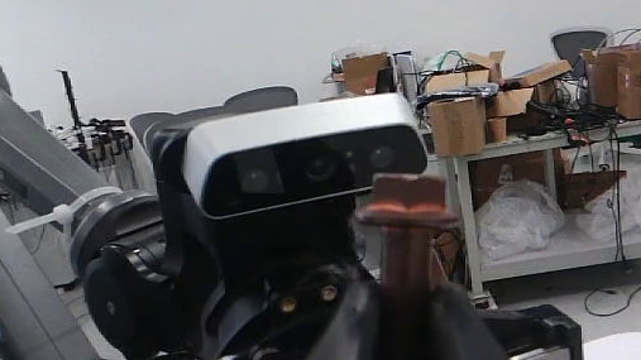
Looking at the box seen at 460,118, how wide is it? Answer in meters. Just the number. 0.19
What distance separates the box seen at 460,118 from the camera? Answer in meters. Just the number. 2.22
